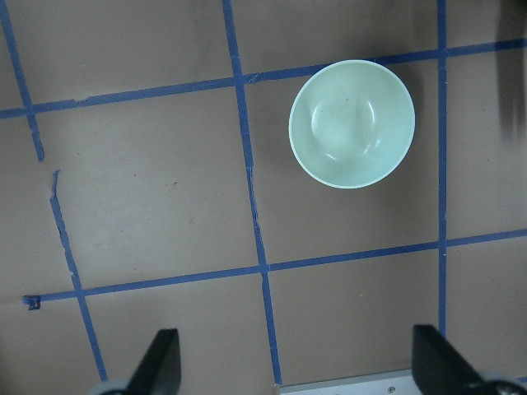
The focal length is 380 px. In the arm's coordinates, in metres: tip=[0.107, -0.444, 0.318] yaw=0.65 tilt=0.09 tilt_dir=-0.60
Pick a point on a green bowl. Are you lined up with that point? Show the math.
Green bowl: pixel (352, 118)
Spot straight below the gripper: (267, 191)
Gap right in the picture ~ 0.102 m
Gap up in the picture ~ 0.088 m
Picture right, in the arm's axes = (cos(yaw), sin(yaw)) = (cos(0.65), sin(0.65)) = (0.796, 0.605)
Picture up, in the arm's axes = (-sin(yaw), cos(yaw)) = (-0.605, 0.796)
Move = gap right * picture right + gap up * picture up = 0.102 * (0.796, 0.605) + 0.088 * (-0.605, 0.796) = (0.028, 0.132) m
New position = tip + move = (0.107, -0.444) + (0.028, 0.132) = (0.135, -0.312) m
Distance to move = sqrt(0.028**2 + 0.132**2) = 0.135 m
Lined up (within 0.02 m)? 0.135 >= 0.02, so no
